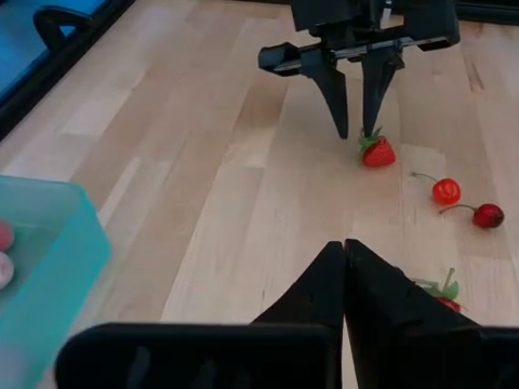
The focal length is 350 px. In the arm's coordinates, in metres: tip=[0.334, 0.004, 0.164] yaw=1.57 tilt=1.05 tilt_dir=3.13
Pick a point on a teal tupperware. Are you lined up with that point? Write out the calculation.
Teal tupperware: pixel (18, 319)
Spot straight below the gripper: (318, 388)
Error right in the picture ≈ -0.184 m
Error up in the picture ≈ 0.023 m
Picture right, in the arm's axes = (cos(yaw), sin(yaw)) = (cos(1.57), sin(1.57)) = (0.001, 1.000)
Picture up, in the arm's axes = (-sin(yaw), cos(yaw)) = (-1.000, 0.001)
Move = error right × picture right + error up × picture up = -0.184 × (0.001, 1.000) + 0.023 × (-1.000, 0.001) = (-0.023, -0.184) m
Goal = tip + move = (0.334, 0.004) + (-0.023, -0.184) = (0.311, -0.180) m
Distance to move = √((-0.023)² + (-0.184)²) = 0.185 m
Lined up (within 0.02 m)? 0.185 ≥ 0.02, so no
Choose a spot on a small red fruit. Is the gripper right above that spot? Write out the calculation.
Small red fruit: pixel (489, 216)
Spot straight below the gripper: (318, 388)
Error right in the picture ≈ 0.155 m
Error up in the picture ≈ 0.136 m
Picture right, in the arm's axes = (cos(yaw), sin(yaw)) = (cos(1.57), sin(1.57)) = (0.001, 1.000)
Picture up, in the arm's axes = (-sin(yaw), cos(yaw)) = (-1.000, 0.001)
Move = error right × picture right + error up × picture up = 0.155 × (0.001, 1.000) + 0.136 × (-1.000, 0.001) = (-0.136, 0.155) m
Goal = tip + move = (0.334, 0.004) + (-0.136, 0.155) = (0.198, 0.159) m
Distance to move = √((-0.136)² + 0.155²) = 0.206 m
Lined up (within 0.02 m)? 0.206 ≥ 0.02, so no
